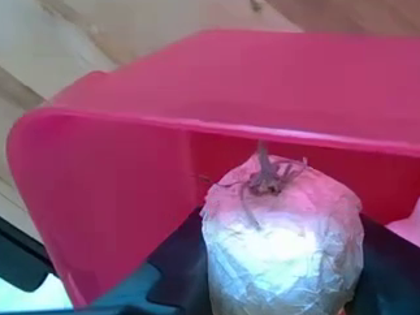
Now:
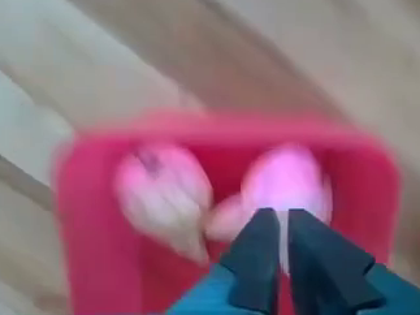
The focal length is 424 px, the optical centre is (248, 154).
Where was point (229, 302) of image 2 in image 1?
on the gripper
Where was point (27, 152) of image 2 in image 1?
[52, 79]
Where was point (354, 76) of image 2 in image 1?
out of view
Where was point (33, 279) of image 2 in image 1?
hidden
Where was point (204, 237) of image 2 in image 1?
hidden
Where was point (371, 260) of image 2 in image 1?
on the gripper
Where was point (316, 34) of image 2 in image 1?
out of view
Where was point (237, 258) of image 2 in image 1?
on the gripper
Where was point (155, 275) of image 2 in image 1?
hidden
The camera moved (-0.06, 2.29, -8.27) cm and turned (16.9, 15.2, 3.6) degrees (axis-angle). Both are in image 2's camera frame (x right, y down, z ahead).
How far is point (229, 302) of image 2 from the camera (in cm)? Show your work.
Match in image 1: it moves with the camera, so can't triangulate
Depth: about 6.0 cm
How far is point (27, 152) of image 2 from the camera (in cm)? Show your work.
Match in image 1: (52, 79)
Lens distortion: small
Without the rotation = (52, 79) rotated by (-16.9, -15.2, -3.6) degrees = (-108, 222)
Disparity in x = -108 - 27 = -135 px
Pixels from centre = -108 - 248 = -356 px
Depth = (focal length * move right - pixels from centre * move ahead) / disparity = (424 * (-0.06) - (-356) * (-8.27)) / (-135) = (-25.44 - 2944.12) / (-135) = -2969.56 / (-135) = 22.0 cm
